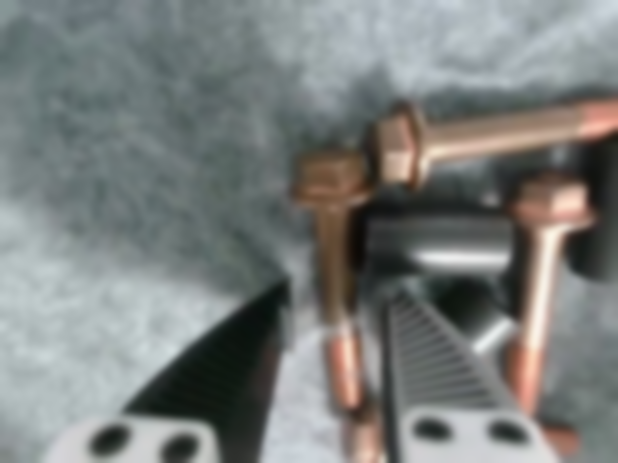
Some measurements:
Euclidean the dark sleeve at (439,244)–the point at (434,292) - 2.4 centimeters
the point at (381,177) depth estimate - 9.8 centimeters
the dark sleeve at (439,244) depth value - 10.3 centimeters
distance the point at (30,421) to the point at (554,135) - 16.4 centimeters
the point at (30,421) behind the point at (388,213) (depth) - 2.7 centimeters
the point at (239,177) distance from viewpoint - 10.9 centimeters
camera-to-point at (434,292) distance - 12.2 centimeters
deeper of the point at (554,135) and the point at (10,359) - the point at (10,359)
